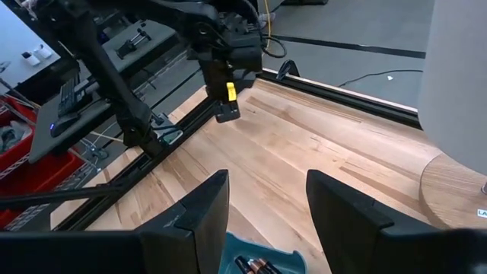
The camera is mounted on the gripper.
- From the wrist camera, does the teal bin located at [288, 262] show up left or right of the gripper? Reply in plain English.
- I'm going with right.
- how far ahead along the gripper direction is the teal bin
I need it in inches. No need to be exact. Reply in plain English.
- About 7 inches along the axis.
